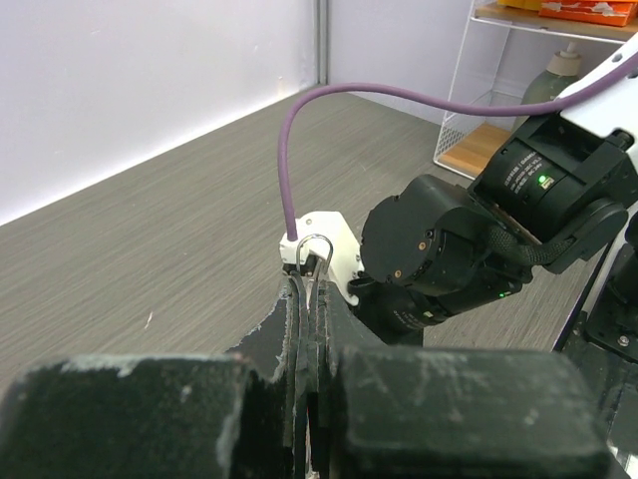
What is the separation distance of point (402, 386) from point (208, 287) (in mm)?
493

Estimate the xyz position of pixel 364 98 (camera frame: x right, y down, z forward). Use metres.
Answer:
(0.105, -0.339, 0.925)

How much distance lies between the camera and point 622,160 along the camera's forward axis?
0.691 ft

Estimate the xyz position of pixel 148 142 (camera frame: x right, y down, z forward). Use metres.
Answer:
(-0.328, -0.190, 0.743)

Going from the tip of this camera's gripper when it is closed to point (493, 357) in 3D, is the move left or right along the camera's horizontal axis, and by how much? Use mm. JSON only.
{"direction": "right", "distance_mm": 19}

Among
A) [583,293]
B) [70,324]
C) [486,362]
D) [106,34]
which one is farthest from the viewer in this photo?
[106,34]

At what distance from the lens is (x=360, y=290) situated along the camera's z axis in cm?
30.3

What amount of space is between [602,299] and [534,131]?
1.079 ft

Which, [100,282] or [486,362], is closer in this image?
[486,362]

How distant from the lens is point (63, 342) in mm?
442

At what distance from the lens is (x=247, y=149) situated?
29.81 inches

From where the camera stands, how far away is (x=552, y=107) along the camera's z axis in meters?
0.242

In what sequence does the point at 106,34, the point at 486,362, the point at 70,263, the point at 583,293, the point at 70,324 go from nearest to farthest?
the point at 486,362 → the point at 70,324 → the point at 583,293 → the point at 70,263 → the point at 106,34

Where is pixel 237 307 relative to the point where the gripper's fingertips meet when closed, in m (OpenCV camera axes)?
(-0.096, 0.062, 0.326)

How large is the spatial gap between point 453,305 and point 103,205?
57.9 centimetres

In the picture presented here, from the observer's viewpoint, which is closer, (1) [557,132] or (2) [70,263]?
(1) [557,132]

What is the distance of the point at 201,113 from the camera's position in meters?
0.802

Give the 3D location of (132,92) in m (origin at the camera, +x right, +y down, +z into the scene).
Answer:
(-0.328, -0.261, 0.678)

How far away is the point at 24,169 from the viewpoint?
1.996 feet

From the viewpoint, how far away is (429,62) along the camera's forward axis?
795 millimetres

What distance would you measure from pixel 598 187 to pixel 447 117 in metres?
0.487

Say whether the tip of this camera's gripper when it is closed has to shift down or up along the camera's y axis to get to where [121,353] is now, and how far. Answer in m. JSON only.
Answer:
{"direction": "down", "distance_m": 0.106}

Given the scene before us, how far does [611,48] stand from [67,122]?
0.858 m

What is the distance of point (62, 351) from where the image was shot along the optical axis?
0.433m

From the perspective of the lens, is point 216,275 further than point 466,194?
Yes

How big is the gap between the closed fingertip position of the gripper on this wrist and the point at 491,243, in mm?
131

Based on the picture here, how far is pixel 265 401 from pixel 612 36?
610 mm
